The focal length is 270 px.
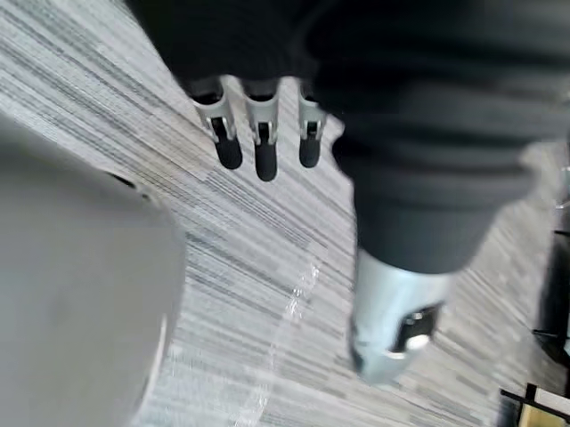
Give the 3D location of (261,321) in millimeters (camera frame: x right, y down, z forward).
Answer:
(-73, 232, 633)

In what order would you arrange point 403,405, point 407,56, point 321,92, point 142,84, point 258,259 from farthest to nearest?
point 403,405 → point 258,259 → point 142,84 → point 321,92 → point 407,56

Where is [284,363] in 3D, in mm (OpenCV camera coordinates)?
(-20, 347, 667)

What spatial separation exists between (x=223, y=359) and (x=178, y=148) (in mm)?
448

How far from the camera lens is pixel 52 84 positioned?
43.4 cm

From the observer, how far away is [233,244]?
597 mm

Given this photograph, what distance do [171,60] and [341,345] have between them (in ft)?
2.591

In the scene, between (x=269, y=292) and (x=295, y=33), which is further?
(x=269, y=292)

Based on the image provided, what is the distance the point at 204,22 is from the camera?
0.088 m

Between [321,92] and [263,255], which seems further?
[263,255]

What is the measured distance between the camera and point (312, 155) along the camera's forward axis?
185mm

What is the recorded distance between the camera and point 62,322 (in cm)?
12.4

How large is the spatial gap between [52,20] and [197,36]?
0.553 meters

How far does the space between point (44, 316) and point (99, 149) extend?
1.465 feet

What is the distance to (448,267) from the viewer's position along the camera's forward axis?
0.072m

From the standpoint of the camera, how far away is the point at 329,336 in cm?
73.6

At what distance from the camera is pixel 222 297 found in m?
0.584

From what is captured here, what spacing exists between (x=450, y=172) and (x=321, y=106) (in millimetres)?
41

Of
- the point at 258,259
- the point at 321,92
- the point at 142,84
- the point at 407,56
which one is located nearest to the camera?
the point at 407,56

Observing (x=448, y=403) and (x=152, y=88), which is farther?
(x=448, y=403)

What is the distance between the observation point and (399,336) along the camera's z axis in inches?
4.08

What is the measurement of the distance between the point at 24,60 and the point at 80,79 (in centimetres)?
7.4

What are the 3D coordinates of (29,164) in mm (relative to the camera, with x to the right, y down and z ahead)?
(-124, -27, 128)
